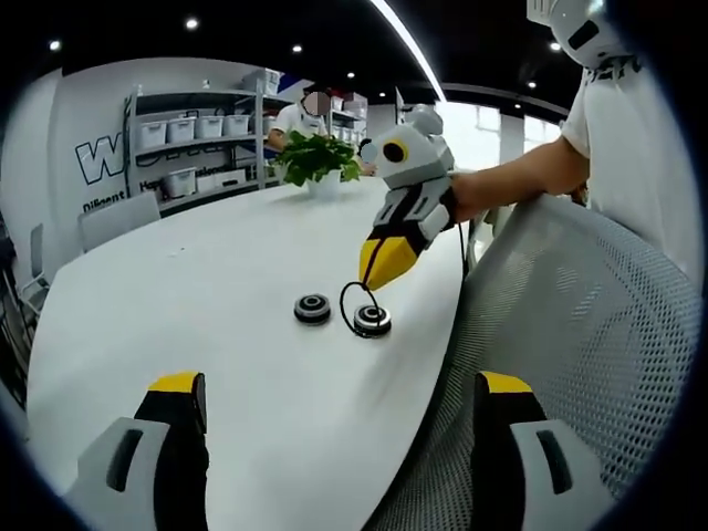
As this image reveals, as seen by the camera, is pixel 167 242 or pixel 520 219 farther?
pixel 167 242

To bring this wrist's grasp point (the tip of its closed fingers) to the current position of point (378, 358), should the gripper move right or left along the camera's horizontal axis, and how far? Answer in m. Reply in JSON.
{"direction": "right", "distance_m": 0.025}

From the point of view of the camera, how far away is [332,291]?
0.33 m

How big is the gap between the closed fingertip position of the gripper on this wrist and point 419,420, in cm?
9.4

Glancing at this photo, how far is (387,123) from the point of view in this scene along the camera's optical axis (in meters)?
4.92

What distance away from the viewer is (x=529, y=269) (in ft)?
0.70

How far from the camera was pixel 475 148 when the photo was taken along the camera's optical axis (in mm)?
4135

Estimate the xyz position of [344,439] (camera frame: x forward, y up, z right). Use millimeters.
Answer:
(145, -130, -5)

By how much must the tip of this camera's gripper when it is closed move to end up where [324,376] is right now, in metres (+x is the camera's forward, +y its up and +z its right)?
(0.087, -0.042, -0.028)

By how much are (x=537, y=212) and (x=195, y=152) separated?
9.819 ft

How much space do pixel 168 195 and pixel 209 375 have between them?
2437mm

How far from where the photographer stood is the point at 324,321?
276 millimetres

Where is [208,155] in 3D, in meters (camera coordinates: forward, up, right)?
(2.195, 1.372, -1.708)

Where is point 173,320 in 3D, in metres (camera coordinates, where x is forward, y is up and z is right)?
(0.259, -0.073, -0.254)

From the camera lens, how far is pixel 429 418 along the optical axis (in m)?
0.17

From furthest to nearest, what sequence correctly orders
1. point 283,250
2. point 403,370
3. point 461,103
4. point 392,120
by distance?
1. point 392,120
2. point 461,103
3. point 283,250
4. point 403,370

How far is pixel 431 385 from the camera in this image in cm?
18.9

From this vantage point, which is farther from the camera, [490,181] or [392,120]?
[392,120]

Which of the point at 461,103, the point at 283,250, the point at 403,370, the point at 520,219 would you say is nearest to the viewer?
the point at 403,370

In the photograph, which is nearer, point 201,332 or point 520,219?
point 201,332

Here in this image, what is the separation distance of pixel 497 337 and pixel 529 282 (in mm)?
72

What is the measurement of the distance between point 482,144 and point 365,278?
5.52m

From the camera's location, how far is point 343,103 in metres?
3.64

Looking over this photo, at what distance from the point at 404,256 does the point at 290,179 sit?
2.847 ft

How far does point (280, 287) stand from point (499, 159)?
17.847ft

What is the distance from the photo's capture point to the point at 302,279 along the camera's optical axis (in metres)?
0.37

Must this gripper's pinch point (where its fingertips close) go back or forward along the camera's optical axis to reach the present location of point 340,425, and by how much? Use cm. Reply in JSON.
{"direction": "forward", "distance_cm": 4.1}
